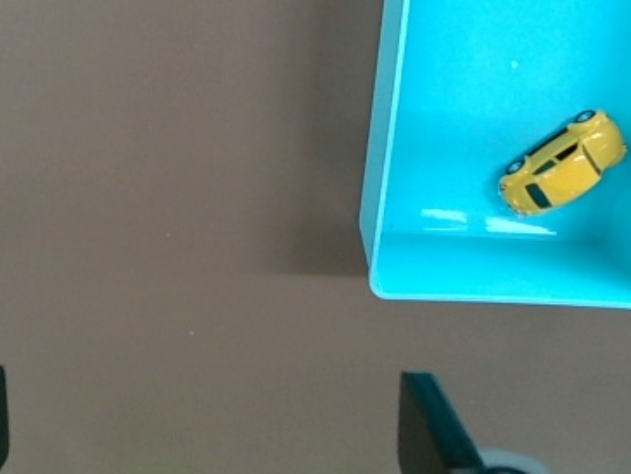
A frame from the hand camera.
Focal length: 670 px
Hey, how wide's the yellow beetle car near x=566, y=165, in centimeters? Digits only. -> 5.0
